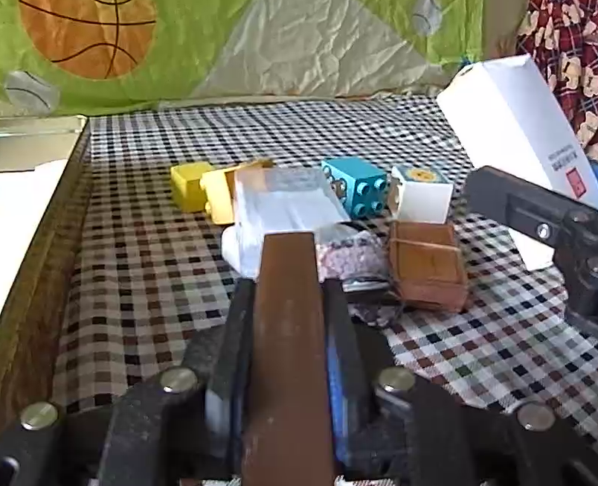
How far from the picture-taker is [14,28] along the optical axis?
36.1 cm

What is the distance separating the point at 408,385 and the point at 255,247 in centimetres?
12.2

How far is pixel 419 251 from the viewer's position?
25.0cm

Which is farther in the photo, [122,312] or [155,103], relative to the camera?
[155,103]

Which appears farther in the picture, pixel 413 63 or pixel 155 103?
pixel 413 63

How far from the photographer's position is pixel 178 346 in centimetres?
19.3

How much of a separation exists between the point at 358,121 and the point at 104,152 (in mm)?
298

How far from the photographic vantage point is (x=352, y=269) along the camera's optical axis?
0.585 ft

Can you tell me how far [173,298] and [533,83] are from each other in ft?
0.63

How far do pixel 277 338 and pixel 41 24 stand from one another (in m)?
0.45

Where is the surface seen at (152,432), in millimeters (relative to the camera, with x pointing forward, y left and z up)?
(69, 24, -32)

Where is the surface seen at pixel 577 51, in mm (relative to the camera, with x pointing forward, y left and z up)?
(725, -564, 359)

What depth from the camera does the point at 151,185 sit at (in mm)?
336

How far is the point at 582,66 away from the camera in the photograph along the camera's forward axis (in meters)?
0.74

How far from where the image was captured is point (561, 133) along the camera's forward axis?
154 millimetres

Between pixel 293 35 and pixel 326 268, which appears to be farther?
pixel 293 35

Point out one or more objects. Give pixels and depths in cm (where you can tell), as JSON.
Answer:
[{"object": "clear plastic packet", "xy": [286, 202]}, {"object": "speckled wrapper", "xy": [349, 261], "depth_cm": 17.9}, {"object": "brown box", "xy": [428, 276], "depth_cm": 22.8}, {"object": "long brown wooden bar", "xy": [288, 406], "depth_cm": 8.3}, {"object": "blue block", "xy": [361, 187], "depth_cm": 30.3}, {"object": "carton", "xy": [517, 123], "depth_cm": 14.3}]

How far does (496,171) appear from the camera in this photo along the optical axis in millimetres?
151
